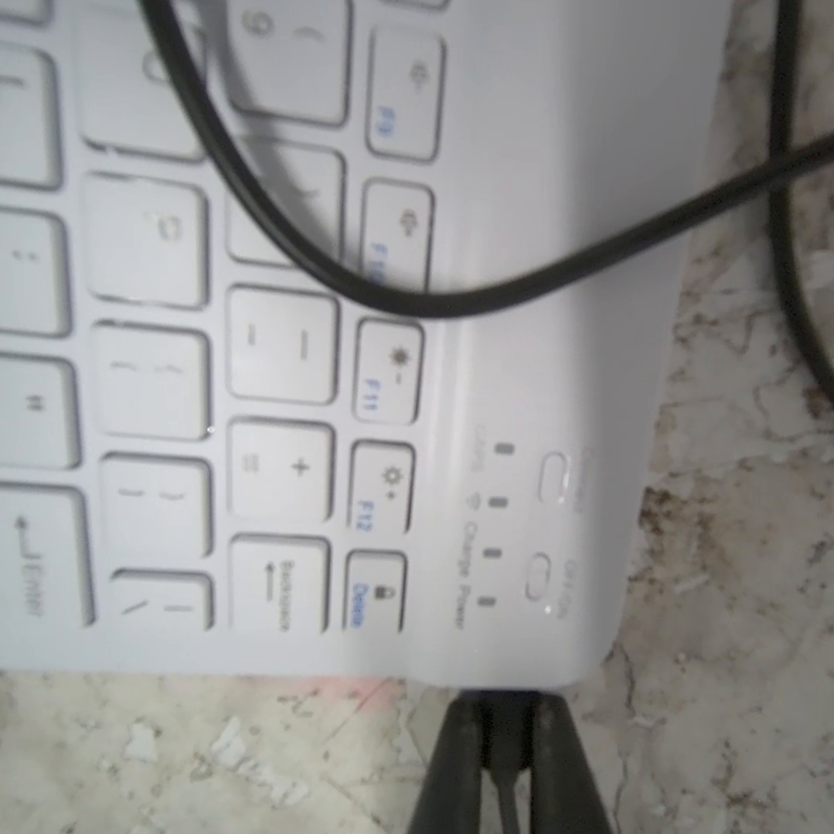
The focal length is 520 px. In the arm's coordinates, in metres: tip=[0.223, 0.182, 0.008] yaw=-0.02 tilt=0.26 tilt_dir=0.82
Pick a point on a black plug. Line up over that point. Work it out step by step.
Black plug: at (506, 728)
Going straight down, the gripper lands at: (495, 732)
Gap right in the image ≈ 0.002 m
Gap up in the image ≈ 0.002 m
Image right, in the arm's axes = (cos(yaw), sin(yaw)) = (cos(-0.02), sin(-0.02)) = (1.000, -0.020)
Image up, in the arm's axes = (-sin(yaw), cos(yaw)) = (0.020, 1.000)
Move = gap right × image right + gap up × image up = 0.002 × (1.000, -0.020) + 0.002 × (0.020, 1.000) = (0.002, 0.002) m
New position = tip + move = (0.223, 0.182) + (0.002, 0.002) = (0.225, 0.184) m
Distance to move = √(0.002² + 0.002²) = 0.003 m
Lined up before the move (within 0.02 m)? 0.003 < 0.02, so yes
